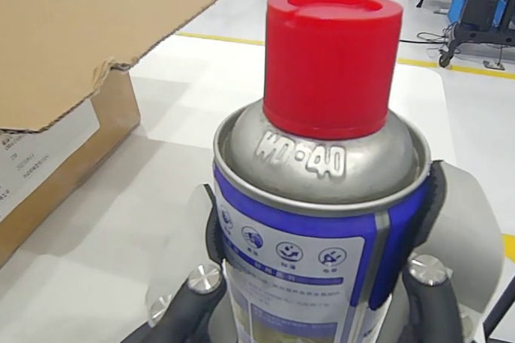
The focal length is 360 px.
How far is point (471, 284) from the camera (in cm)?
8.6
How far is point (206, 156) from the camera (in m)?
0.355
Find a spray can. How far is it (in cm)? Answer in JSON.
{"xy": [321, 179], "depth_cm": 8.2}
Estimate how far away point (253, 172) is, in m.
0.087
